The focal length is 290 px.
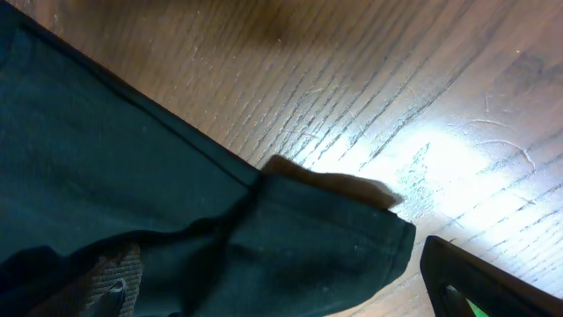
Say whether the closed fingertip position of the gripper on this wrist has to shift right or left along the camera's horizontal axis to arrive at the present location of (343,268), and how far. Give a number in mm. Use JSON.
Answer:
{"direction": "right", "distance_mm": 36}

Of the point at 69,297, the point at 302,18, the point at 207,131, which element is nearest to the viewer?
the point at 69,297

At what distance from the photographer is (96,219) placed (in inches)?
7.02

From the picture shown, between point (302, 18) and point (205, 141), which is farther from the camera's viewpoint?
point (205, 141)

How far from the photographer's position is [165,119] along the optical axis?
153mm

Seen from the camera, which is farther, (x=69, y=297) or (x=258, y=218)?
(x=258, y=218)

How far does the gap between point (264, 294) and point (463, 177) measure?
0.131 meters

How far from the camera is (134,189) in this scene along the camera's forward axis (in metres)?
0.171

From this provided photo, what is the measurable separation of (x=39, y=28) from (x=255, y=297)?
17.6cm

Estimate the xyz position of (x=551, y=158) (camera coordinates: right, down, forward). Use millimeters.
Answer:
(146, 1, 151)

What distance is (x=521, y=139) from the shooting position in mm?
147

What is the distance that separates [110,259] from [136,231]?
0.378ft

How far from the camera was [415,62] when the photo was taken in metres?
0.133

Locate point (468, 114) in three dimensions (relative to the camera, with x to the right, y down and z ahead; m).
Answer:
(0.096, -0.021, 0.143)

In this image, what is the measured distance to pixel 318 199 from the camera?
15.6cm

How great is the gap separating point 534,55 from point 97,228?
0.840 feet

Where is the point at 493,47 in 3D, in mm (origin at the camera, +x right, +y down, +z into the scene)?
(97, -50, 129)

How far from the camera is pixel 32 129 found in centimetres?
15.6

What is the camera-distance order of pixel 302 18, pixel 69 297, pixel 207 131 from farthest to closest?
pixel 207 131 > pixel 302 18 > pixel 69 297

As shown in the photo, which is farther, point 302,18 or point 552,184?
point 552,184

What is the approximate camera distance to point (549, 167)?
0.505 feet

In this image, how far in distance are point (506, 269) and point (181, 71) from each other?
0.237 meters

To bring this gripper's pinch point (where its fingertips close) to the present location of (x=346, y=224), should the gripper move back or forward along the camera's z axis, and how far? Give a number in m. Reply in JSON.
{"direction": "forward", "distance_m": 0.060}

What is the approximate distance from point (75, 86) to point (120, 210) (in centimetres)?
7.5

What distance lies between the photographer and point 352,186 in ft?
0.545

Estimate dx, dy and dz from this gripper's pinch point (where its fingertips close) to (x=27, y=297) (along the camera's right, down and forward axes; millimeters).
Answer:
(-53, -6, -35)

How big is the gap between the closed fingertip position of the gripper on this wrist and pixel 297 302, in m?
0.083
